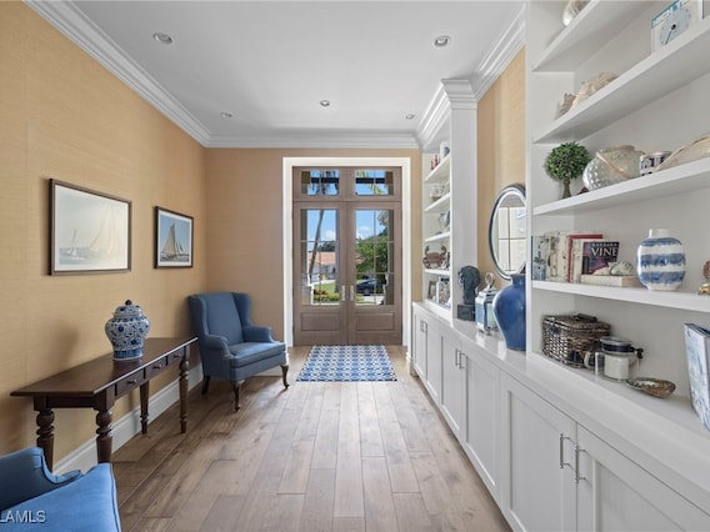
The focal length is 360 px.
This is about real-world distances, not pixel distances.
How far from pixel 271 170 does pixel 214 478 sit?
335 centimetres

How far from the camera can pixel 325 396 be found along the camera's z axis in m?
3.55

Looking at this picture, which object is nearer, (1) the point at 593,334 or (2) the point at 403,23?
(1) the point at 593,334

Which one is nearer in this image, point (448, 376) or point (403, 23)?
point (403, 23)

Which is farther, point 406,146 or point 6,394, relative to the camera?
point 406,146

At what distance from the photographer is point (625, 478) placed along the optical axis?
1.00 meters

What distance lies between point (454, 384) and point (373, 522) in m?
1.05

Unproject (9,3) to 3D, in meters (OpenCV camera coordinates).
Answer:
(-1.76, -1.34, 1.85)

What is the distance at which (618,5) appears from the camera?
137 centimetres

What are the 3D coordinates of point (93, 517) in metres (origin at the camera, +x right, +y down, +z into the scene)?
(-0.85, 0.81, 1.17)

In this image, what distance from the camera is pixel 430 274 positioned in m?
4.32

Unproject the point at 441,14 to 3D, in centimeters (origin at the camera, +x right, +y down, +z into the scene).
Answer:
(54, -155, 220)

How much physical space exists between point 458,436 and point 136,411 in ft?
8.20

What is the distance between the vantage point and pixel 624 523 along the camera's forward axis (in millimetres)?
1031

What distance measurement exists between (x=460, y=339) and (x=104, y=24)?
3076 mm

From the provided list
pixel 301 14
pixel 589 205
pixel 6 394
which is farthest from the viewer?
pixel 301 14

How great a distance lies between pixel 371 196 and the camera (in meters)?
5.26

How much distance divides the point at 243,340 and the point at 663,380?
3656 mm

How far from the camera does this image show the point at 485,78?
283 centimetres

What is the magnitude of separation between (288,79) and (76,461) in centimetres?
313

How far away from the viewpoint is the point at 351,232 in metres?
5.26

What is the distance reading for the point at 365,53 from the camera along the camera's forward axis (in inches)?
103

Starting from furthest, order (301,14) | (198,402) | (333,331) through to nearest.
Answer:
(333,331) > (198,402) > (301,14)
